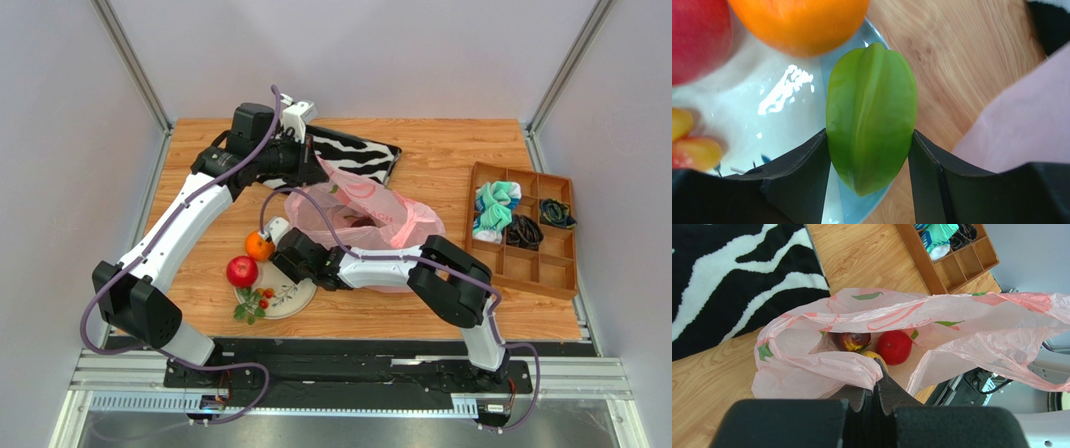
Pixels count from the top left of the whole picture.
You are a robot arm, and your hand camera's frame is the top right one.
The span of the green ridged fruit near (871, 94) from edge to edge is 2.1 inches.
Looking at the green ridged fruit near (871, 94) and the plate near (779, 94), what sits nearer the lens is the green ridged fruit.
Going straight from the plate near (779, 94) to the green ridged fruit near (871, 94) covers 3.1 inches.
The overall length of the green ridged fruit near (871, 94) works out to 3.7 inches.
